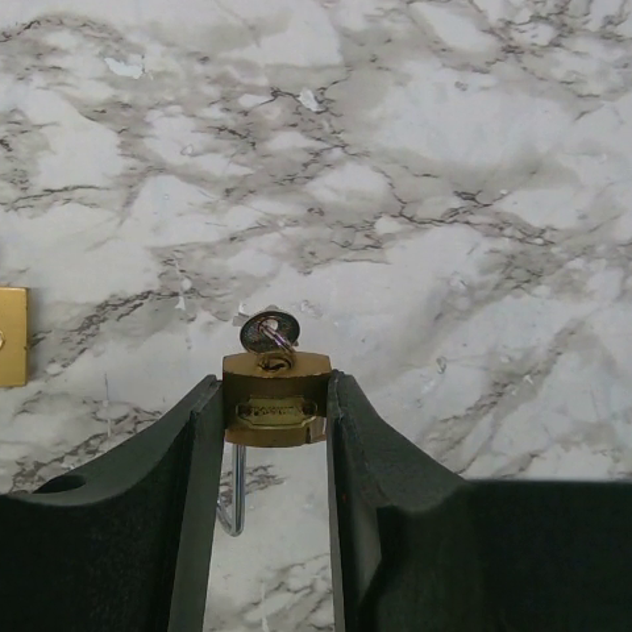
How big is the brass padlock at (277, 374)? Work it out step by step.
Actual size ≈ 3.8 cm
Edge pixels: (277, 311), (277, 447)
Size in pixels = 447 − 311 = 136 px
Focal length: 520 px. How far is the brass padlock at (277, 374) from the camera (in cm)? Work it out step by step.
Depth = focal length × actual size ÷ size in pixels = 520 × 3.8 ÷ 136 = 14.5 cm
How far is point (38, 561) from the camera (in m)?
0.05
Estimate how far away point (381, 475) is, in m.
0.08
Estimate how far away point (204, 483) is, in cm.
11.5
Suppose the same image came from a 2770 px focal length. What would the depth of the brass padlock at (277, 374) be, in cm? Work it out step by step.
Depth = focal length × actual size ÷ size in pixels = 2770 × 3.8 ÷ 136 = 77.4 cm
